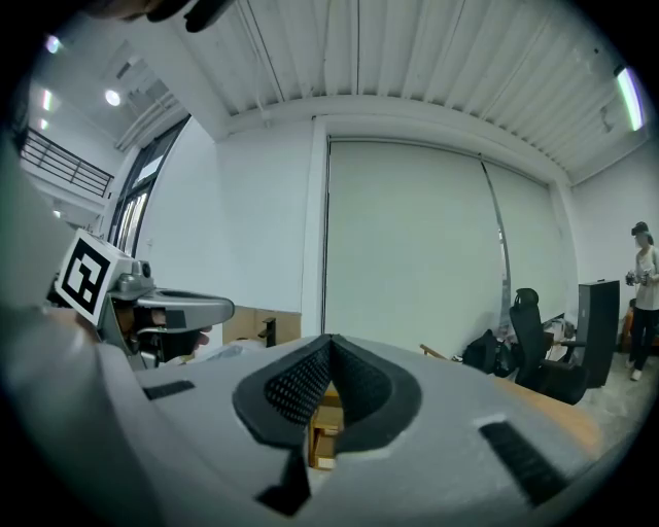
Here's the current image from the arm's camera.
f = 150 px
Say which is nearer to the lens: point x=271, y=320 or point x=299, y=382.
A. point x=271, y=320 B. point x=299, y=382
B
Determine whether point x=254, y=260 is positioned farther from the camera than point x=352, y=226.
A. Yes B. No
B
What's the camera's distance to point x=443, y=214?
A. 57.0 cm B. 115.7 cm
B
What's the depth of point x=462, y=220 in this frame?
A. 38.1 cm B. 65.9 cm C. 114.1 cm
C
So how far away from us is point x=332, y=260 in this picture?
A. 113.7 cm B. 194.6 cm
A
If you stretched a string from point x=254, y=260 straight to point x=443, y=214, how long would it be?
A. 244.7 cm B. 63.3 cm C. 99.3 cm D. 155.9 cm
D
